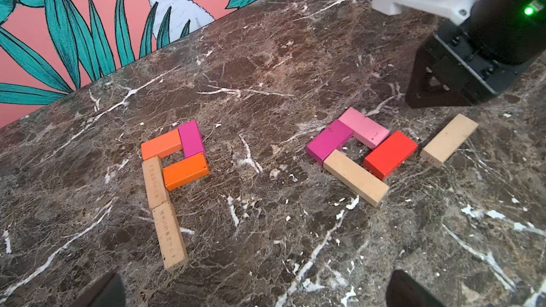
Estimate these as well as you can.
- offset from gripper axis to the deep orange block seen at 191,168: left by 8.4 cm / down by 12.1 cm
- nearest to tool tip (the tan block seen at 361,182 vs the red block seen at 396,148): the tan block
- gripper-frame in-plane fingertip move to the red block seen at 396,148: right by 17.9 cm / down by 8.0 cm
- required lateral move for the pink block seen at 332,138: right
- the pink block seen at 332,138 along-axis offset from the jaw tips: 25.5 cm
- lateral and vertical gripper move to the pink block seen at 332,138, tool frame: right by 10.7 cm / down by 8.1 cm
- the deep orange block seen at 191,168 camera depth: 37.1 cm
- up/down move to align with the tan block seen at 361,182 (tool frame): down by 10.5 cm
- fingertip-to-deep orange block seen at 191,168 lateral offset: left by 8.4 cm
